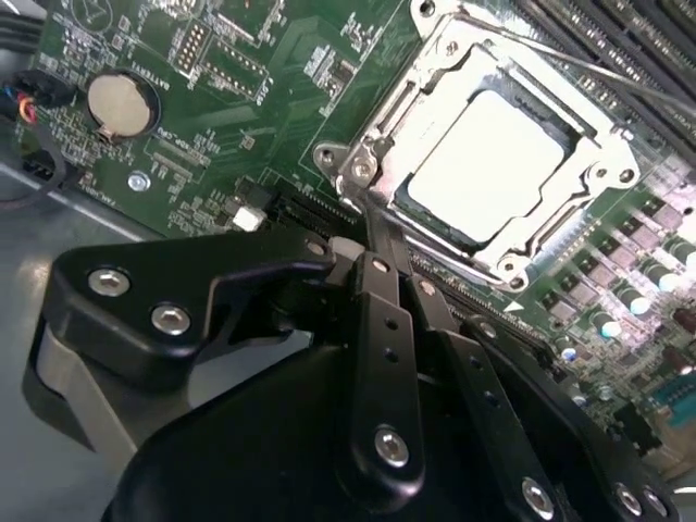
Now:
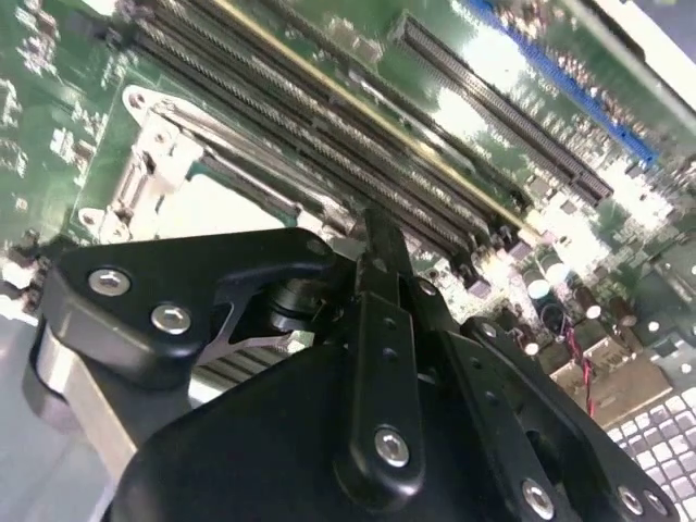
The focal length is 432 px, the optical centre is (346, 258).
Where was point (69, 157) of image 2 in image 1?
[322, 81]
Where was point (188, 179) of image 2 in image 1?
[471, 99]
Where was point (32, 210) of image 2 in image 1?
[257, 149]
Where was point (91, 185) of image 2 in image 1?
[340, 114]
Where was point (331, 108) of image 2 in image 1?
[644, 10]
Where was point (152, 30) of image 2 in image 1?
out of view
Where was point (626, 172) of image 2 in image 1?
out of view
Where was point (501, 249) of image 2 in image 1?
out of view
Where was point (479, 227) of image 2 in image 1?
out of view
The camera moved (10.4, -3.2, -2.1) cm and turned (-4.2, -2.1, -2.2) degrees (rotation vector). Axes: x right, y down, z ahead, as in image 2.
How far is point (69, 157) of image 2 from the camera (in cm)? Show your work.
In image 1: (322, 81)
Lens distortion: small
With the camera's turn undone = (322, 81) rotated by (4.2, 2.1, 2.2) degrees = (345, 43)
Parallax in x = 345 - 69 = 276 px
Pixels from centre = 345 - 346 = -1 px
Depth = (focal length × move right - pixels from centre × move ahead) / parallax = (432 × 10.4 - (-1) × (-2.1)) / 276 = (4492.8 - 2.1) / 276 = 4490.7 / 276 = 16.3 cm
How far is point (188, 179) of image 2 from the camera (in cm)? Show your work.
In image 1: (471, 99)
Lens distortion: small
With the camera's turn undone = (471, 99) rotated by (4.2, 2.1, 2.2) degrees = (499, 65)
Parallax in x = 499 - 188 = 311 px
Pixels from centre = 499 - 346 = 153 px
Depth = (focal length × move right - pixels from centre × move ahead) / parallax = (432 × 10.4 - 153 × (-2.1)) / 311 = (4492.8 - (-321.3)) / 311 = 4814.1 / 311 = 15.5 cm
